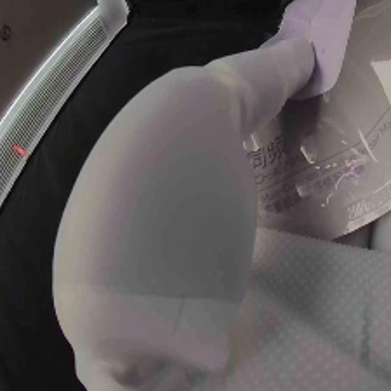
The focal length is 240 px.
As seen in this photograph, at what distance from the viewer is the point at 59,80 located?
47.74 inches

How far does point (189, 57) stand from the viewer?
1.06 meters

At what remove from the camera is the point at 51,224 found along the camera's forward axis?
958mm

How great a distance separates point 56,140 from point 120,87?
1.408 ft

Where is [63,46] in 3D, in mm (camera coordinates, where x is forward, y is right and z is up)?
(1166, -814, 639)

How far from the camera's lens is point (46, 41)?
3.572 ft

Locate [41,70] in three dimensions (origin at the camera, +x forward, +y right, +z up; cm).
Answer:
(111.0, -89.9, 49.0)

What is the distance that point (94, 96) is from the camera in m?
1.22

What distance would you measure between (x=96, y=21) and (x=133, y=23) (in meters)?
0.28

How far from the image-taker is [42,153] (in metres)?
1.17

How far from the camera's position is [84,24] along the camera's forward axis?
1231 mm

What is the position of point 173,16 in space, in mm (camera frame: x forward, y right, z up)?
(1294, -171, 886)

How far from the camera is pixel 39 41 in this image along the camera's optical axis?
41.61 inches

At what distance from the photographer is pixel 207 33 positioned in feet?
3.61

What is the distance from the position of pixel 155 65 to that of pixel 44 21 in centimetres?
70.4
